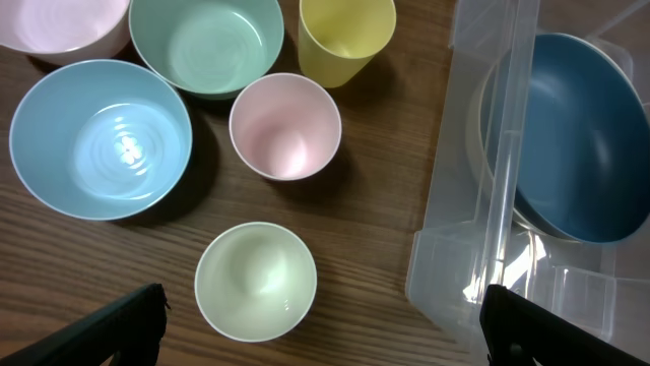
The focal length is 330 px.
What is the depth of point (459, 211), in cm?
25.0
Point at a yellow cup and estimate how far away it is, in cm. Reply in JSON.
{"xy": [346, 28], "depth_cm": 31.3}
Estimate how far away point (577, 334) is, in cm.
6.4
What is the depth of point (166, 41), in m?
0.29
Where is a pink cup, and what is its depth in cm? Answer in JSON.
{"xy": [285, 117], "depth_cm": 29.1}
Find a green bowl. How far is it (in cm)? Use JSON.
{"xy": [206, 41], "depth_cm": 30.5}
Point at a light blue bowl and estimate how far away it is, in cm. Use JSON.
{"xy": [100, 135], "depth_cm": 27.4}
